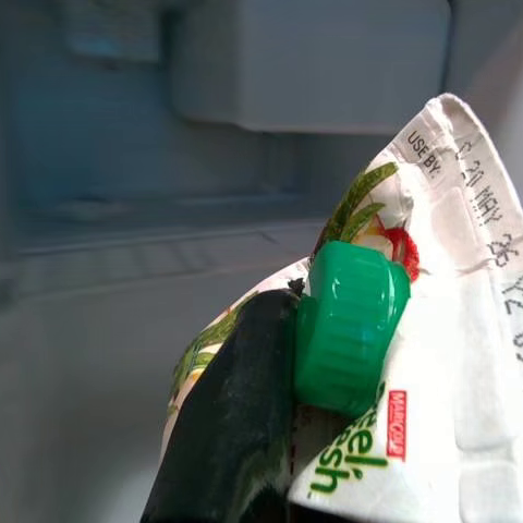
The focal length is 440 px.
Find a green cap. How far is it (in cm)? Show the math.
Position in the image: (356, 293)
Edges: (321, 406), (370, 248)
Size in pixels = √((370 − 321)² + (406 − 248)²) = 165 px
Real size ≈ 2.7 cm
Distance = focal length × real size / size in pixels = 440 × 2.7 / 165 = 7.2 cm
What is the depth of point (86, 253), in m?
0.336
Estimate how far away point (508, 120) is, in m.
0.311
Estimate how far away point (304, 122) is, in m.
0.290
